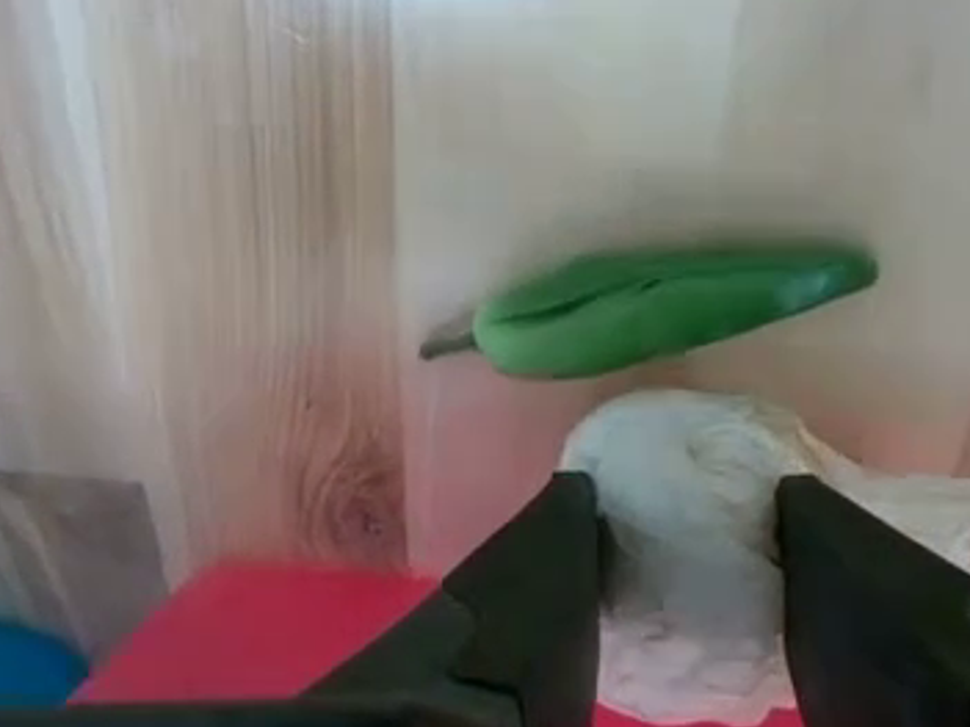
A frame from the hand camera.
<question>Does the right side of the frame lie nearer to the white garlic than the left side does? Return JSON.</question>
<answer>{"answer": "yes"}</answer>
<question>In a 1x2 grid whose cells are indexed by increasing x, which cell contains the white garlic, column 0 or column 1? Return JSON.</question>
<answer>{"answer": "column 1"}</answer>
